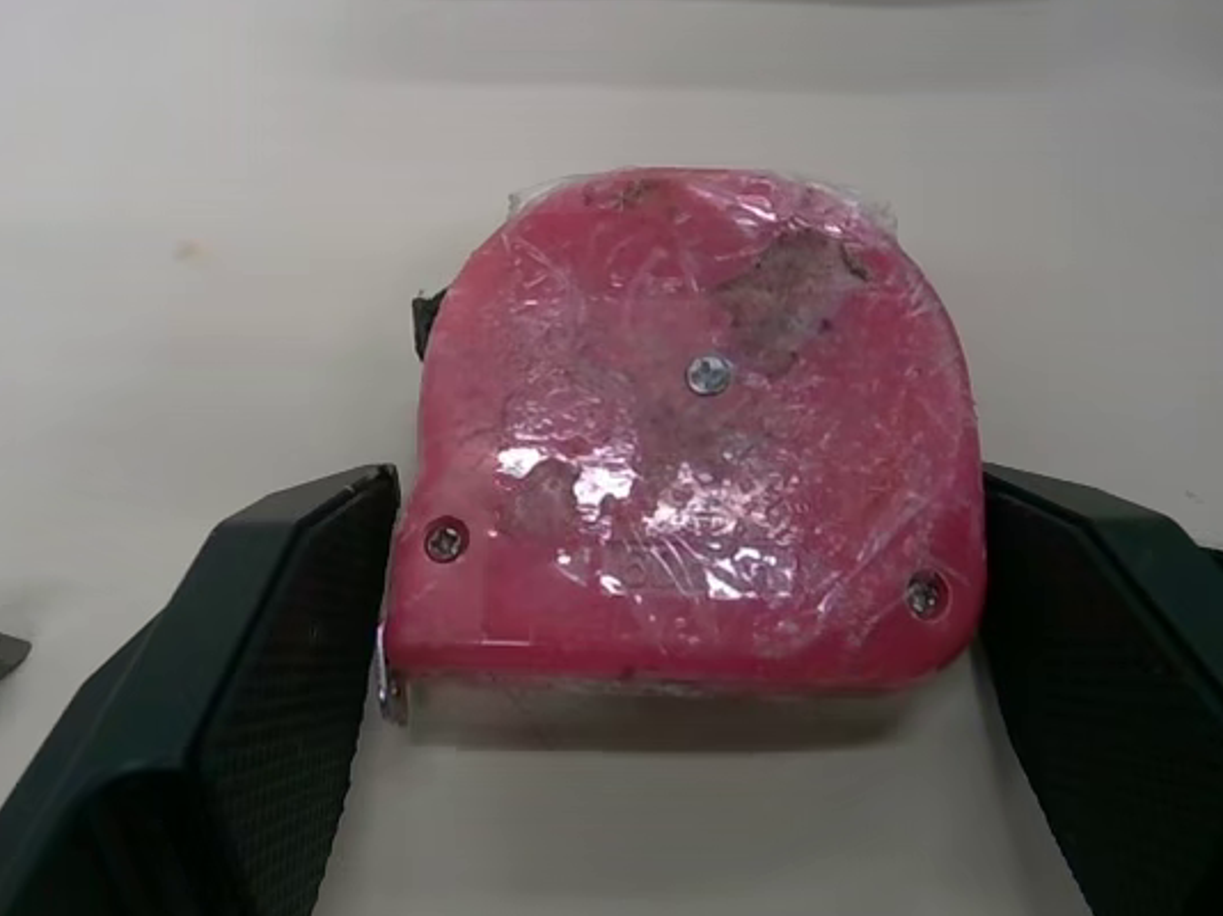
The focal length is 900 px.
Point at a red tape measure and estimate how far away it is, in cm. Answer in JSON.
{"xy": [692, 466], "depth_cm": 8.5}
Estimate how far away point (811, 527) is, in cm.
8.2
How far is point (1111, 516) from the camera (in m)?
0.077
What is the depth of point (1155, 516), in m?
0.076
